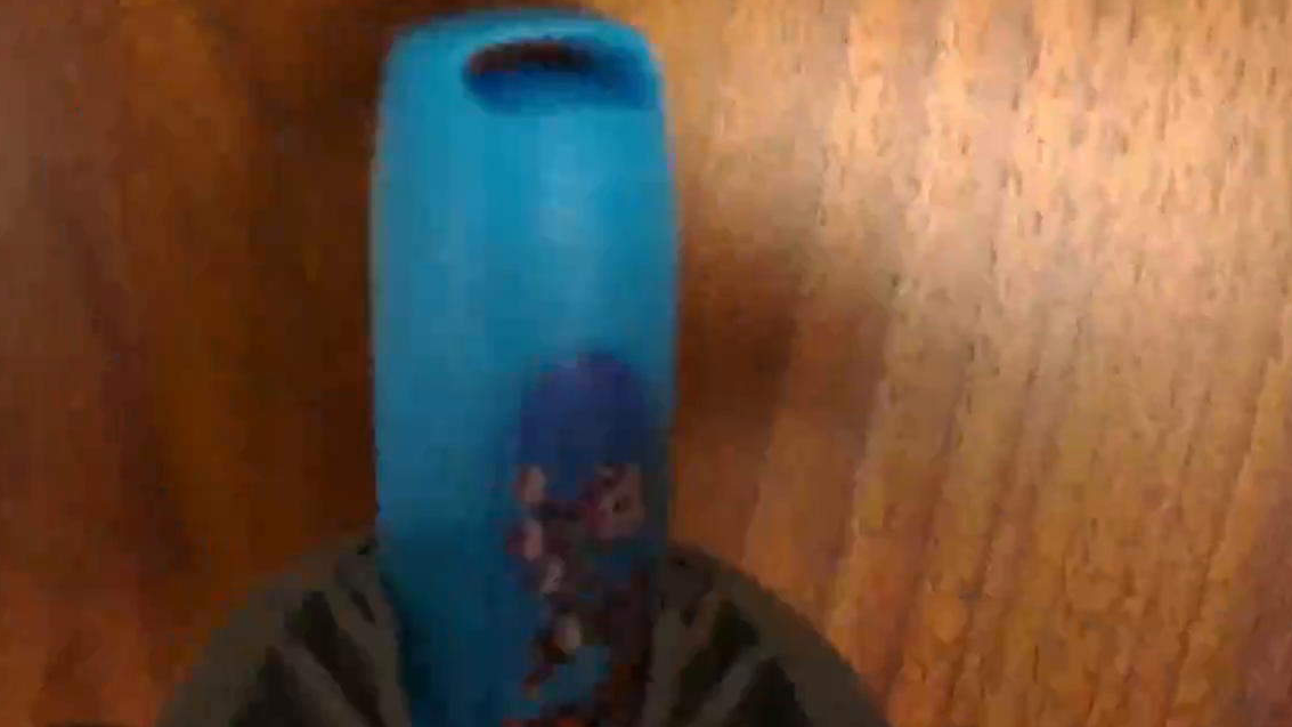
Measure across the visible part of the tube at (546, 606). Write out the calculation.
Physical span ~ 2.3 cm
Opposite edges: (391, 606), (649, 606)
Span in the image = 649 - 391 = 258 px
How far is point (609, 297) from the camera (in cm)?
8.6
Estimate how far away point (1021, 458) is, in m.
0.118
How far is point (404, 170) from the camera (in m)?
0.087
